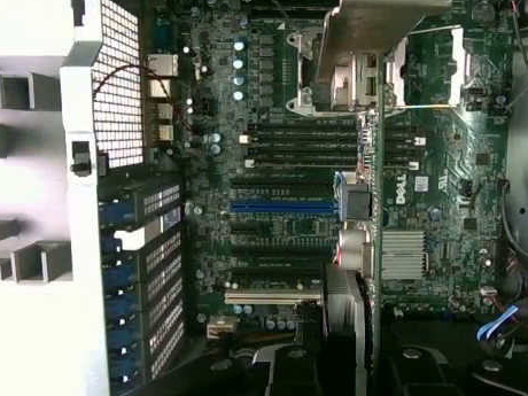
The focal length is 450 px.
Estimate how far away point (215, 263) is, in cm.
40.9
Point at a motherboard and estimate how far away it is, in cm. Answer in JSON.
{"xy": [233, 40], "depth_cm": 38.3}
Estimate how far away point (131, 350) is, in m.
0.304
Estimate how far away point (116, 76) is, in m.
0.306
